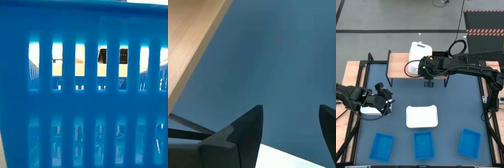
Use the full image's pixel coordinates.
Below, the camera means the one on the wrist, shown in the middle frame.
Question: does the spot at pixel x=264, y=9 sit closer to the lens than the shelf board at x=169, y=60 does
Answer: no

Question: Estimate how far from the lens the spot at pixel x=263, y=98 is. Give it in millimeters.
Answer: 306 millimeters

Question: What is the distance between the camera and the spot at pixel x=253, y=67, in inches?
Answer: 13.6 inches

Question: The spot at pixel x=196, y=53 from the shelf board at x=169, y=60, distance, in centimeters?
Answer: 3.8 centimeters

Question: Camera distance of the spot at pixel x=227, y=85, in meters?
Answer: 0.353 meters

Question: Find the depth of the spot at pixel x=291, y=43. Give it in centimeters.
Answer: 33.3 centimeters

